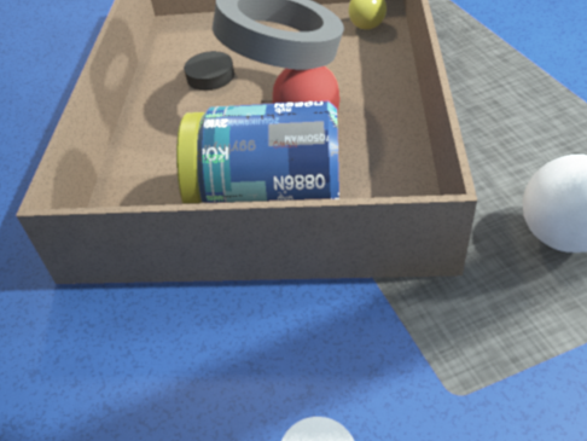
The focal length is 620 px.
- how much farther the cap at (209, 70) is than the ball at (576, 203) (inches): 8
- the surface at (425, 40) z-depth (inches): 21
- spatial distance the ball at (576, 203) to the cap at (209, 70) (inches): 14
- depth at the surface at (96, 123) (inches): 21
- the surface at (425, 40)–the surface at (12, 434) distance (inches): 17
